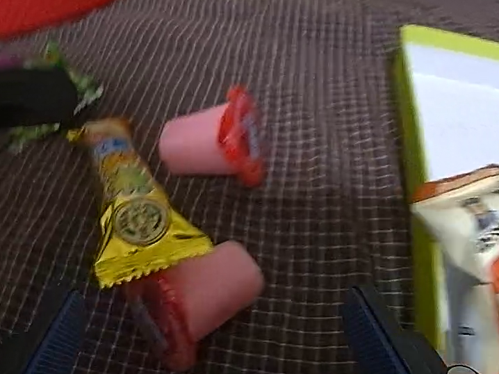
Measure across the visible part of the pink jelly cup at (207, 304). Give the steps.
Actual size ≈ 4.8 cm
Edges: (142, 333), (263, 281)
Size in pixels = √((263 - 142)² + (333 - 281)²) = 132 px
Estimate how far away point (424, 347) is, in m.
0.080
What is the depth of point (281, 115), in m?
0.233
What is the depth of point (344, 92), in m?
0.244
